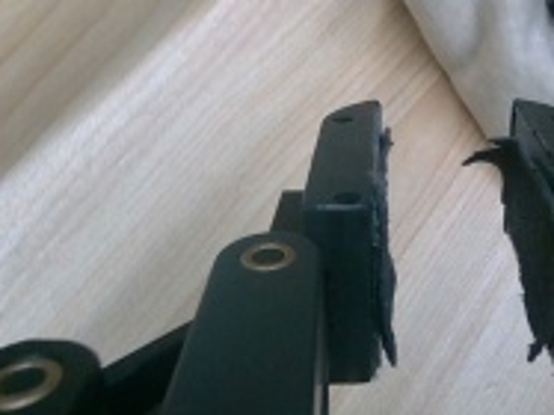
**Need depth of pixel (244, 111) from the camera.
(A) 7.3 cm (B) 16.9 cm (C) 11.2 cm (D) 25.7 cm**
B

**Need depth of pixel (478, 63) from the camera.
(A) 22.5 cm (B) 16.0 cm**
B

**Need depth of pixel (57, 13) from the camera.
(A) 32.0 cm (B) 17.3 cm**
B

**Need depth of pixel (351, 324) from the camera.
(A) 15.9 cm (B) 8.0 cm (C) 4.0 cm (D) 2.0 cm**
B

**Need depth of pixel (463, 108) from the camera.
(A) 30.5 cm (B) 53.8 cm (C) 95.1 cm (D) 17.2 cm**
D

